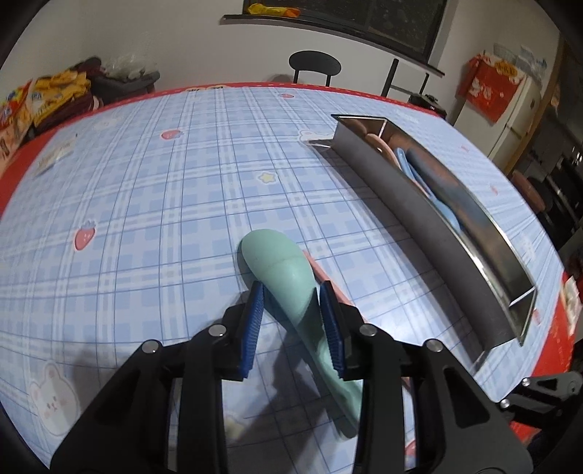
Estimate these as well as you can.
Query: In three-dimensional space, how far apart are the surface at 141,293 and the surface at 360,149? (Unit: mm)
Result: 223mm
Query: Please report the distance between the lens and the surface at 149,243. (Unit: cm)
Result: 13.9cm
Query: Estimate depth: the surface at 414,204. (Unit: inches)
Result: 6.5in
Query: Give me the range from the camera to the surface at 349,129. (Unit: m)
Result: 0.206m
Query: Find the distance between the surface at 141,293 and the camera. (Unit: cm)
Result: 11.6cm
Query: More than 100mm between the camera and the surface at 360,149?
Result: yes
